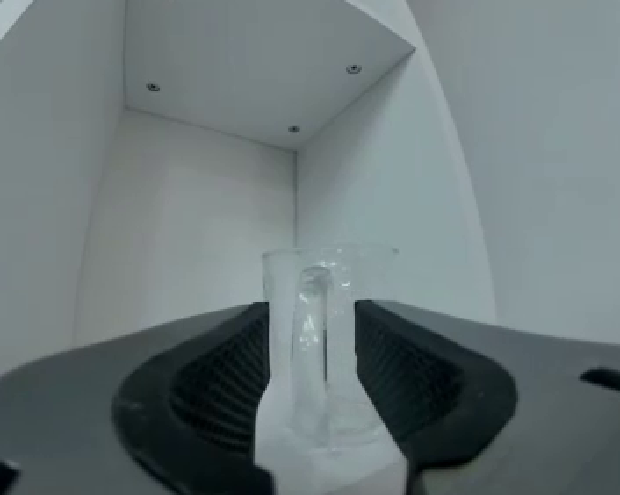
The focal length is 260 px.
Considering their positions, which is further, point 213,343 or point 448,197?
point 448,197

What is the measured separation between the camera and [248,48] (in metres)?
0.191

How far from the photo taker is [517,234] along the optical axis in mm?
407

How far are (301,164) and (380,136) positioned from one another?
14.8 centimetres

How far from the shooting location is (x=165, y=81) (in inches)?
8.80

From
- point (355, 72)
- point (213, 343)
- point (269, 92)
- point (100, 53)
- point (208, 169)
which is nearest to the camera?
point (213, 343)

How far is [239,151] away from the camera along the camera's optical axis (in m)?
0.334

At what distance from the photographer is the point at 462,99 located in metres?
0.474

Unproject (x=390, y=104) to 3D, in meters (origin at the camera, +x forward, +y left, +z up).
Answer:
(0.222, -0.079, 0.134)

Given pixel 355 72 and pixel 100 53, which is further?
pixel 355 72

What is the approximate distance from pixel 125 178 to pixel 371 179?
0.269m

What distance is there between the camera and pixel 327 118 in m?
0.298

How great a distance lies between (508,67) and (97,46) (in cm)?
65.7

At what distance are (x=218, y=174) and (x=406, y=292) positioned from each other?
0.254m

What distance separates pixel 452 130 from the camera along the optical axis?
0.188 meters

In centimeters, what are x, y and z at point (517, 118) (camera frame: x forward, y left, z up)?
(38.5, -39.9, 22.1)

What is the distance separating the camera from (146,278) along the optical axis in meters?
0.267

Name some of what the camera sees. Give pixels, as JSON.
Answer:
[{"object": "cup", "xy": [313, 290]}]
